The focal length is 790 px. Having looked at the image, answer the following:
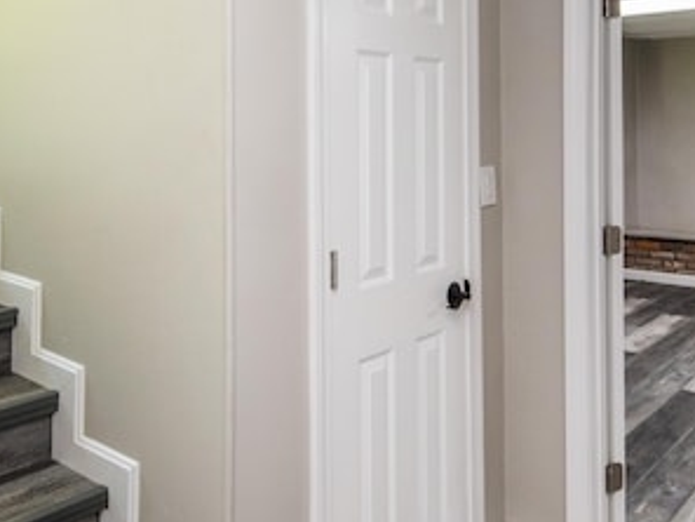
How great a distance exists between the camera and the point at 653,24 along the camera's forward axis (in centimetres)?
658

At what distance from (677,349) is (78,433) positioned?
4.56 metres

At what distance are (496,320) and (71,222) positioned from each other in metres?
1.40

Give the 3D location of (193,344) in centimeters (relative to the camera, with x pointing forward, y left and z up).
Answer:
(183, 36, -19)

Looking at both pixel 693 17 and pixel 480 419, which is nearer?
pixel 480 419

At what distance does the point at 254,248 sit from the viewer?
1782mm

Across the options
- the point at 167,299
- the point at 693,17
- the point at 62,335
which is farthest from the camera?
the point at 693,17

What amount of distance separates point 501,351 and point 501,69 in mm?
937

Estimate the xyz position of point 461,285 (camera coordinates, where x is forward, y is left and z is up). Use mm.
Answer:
(2462, -348, -77)

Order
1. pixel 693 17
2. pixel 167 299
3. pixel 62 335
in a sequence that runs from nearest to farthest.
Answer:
pixel 167 299 < pixel 62 335 < pixel 693 17

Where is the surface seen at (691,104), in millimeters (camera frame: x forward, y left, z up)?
(7703, -3258, 1480)

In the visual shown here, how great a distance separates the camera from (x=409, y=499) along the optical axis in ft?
7.55

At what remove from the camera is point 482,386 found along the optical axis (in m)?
2.60

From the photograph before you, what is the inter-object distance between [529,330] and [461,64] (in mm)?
897

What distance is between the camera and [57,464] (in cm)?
227

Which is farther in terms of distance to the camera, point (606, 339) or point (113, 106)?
point (606, 339)

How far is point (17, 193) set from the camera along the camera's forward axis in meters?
2.51

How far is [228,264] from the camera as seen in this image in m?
1.73

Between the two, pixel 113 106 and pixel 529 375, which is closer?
pixel 113 106

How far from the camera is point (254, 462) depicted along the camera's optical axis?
1.81m

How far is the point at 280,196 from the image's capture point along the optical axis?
1.84 meters

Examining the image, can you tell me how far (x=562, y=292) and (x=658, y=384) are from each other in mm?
2582

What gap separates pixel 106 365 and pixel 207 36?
3.07 ft
